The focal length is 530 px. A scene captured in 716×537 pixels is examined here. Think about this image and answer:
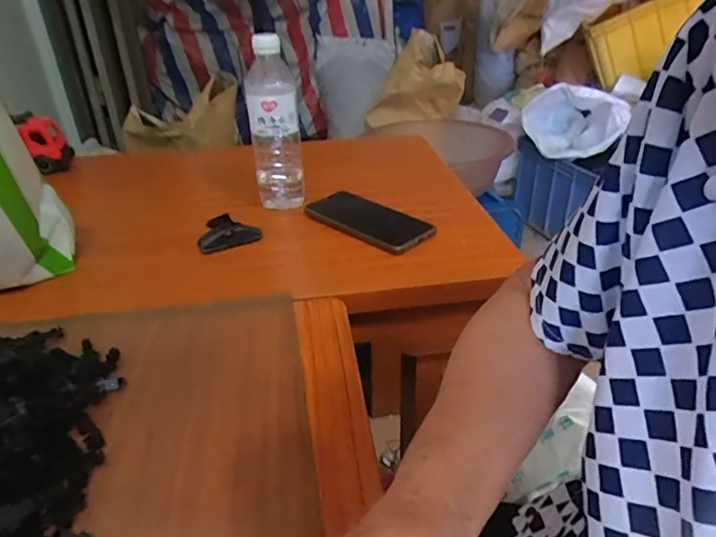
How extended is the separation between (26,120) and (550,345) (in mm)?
762

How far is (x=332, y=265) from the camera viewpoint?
1.901 ft

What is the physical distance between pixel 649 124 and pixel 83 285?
1.762 feet

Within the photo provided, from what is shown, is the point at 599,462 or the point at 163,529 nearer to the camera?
the point at 599,462

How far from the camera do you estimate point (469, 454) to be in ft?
0.878

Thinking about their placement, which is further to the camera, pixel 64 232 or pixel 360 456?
pixel 64 232

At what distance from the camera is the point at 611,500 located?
0.257m

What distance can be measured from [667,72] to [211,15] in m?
2.753

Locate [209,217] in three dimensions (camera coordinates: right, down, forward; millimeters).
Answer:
(-192, -66, 681)

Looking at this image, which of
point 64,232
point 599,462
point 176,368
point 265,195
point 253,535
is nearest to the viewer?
point 599,462

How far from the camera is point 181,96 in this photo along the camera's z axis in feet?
8.674

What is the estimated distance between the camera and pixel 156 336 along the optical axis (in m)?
0.475

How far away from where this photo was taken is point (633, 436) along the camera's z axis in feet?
0.827

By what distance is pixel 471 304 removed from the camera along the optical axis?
57.3 cm

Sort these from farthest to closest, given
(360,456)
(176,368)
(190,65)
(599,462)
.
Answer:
1. (190,65)
2. (176,368)
3. (360,456)
4. (599,462)

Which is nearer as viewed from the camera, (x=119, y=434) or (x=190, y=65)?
(x=119, y=434)

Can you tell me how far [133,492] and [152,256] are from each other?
32.8 centimetres

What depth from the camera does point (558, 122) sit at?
2054mm

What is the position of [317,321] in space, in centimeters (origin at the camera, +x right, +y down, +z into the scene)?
(-3.7, 4.9, 48.3)

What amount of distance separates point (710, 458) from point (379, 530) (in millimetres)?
135

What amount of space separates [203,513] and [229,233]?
351 millimetres

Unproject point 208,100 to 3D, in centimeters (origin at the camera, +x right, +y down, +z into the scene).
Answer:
(-49.4, -55.7, 174.1)

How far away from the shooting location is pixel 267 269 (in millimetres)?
572
